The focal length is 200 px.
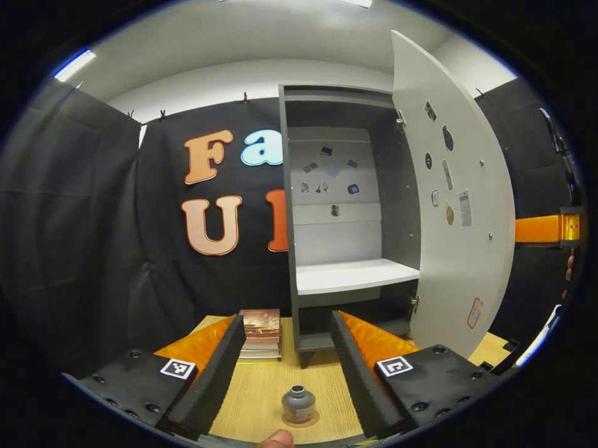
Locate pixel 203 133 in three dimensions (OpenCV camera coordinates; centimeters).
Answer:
(-53.5, -59.4, 93.4)

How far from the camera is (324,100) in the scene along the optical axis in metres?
0.483

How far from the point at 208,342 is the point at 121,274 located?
3.216ft

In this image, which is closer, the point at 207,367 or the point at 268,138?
the point at 207,367

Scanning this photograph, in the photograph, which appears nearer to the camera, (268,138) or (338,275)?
(338,275)

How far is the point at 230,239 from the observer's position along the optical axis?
905 mm

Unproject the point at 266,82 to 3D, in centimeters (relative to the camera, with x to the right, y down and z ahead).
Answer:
(-19.7, -109.6, 101.5)

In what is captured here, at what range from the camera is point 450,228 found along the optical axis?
357 mm

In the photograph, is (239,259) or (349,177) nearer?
(349,177)

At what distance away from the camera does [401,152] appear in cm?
55.1

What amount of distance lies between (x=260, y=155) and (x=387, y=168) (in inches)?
24.46

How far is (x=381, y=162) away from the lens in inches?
27.89

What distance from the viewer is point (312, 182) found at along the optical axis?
0.770 metres

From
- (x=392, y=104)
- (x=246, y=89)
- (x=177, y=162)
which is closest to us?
(x=392, y=104)

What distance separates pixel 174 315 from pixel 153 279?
275mm

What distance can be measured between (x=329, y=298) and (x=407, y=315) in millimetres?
319

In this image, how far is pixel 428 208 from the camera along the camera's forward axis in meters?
0.445

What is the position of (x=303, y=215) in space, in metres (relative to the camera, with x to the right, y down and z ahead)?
(0.016, -0.036, 0.753)

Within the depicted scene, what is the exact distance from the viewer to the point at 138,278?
0.733m

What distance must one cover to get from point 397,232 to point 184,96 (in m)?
1.548

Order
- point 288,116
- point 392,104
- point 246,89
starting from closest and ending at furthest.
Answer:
point 392,104
point 288,116
point 246,89

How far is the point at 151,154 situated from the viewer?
0.864m

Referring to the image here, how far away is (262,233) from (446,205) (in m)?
0.755
